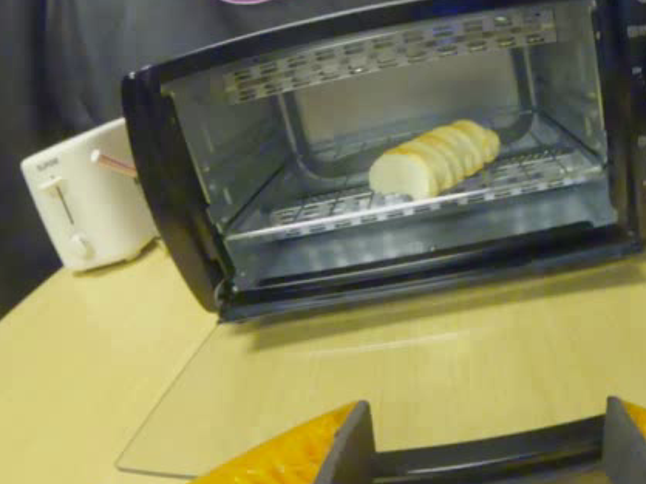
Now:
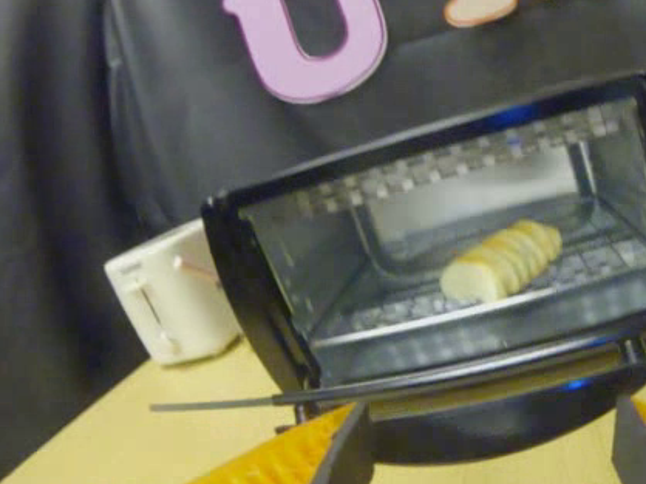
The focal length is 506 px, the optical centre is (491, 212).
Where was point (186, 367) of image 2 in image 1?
[98, 274]
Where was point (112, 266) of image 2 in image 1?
[28, 163]
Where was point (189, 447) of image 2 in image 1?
[99, 366]
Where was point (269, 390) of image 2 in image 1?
[183, 297]
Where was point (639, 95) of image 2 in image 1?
out of view
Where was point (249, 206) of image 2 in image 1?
[172, 82]
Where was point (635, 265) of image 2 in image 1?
[574, 178]
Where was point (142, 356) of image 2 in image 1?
[55, 264]
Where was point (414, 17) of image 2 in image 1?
out of view
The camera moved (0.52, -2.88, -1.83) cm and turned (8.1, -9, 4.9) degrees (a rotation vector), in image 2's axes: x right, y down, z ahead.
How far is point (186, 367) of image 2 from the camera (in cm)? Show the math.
Same point in image 1: (98, 274)
Lens distortion: too large to triangulate
Depth ≈ 54.2 cm
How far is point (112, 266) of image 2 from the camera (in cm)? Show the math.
Same point in image 1: (28, 163)
Lens distortion: too large to triangulate
Depth ≈ 48.6 cm
